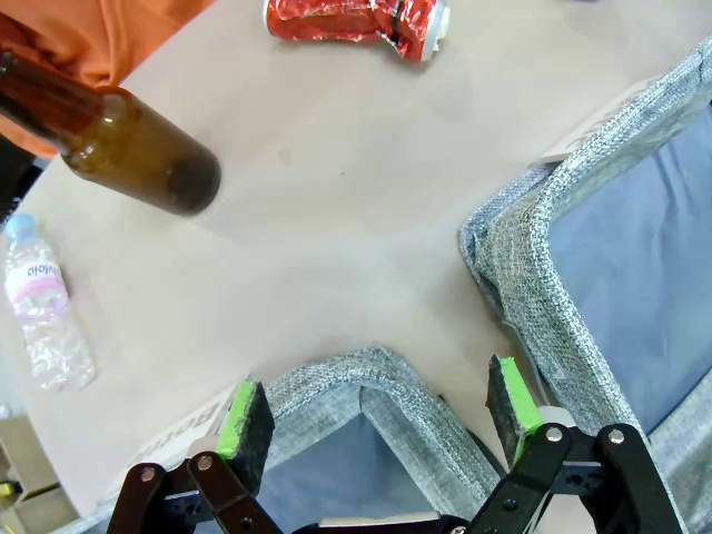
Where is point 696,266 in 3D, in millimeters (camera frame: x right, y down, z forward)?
(242, -5, 213)

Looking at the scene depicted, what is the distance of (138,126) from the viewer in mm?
187

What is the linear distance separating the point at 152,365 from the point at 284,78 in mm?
239

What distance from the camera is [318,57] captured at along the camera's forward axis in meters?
0.28

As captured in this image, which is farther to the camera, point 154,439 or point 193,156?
point 154,439

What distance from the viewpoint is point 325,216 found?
0.859 ft

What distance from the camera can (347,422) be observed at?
0.798ft

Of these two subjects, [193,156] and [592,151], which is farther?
[193,156]

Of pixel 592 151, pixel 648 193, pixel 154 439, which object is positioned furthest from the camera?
pixel 154 439

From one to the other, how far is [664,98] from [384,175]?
0.18 m

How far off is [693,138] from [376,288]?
0.902ft

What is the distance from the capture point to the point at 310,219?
263 mm

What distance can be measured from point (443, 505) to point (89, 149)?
29.6cm

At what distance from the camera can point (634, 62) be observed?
0.23 metres

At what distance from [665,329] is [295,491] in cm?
27.6

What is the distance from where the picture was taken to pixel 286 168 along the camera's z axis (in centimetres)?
27.0

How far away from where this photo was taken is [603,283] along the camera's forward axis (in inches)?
8.78

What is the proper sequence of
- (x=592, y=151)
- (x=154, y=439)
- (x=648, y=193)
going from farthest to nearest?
1. (x=154, y=439)
2. (x=648, y=193)
3. (x=592, y=151)

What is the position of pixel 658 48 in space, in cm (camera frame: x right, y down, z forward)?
(25.3, -18.9, 23.0)

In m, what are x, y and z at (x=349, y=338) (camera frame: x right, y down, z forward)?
(-0.004, 0.041, 0.252)

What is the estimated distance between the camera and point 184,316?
273mm

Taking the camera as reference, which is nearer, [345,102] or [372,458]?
[372,458]

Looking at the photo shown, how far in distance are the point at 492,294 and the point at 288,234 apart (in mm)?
136
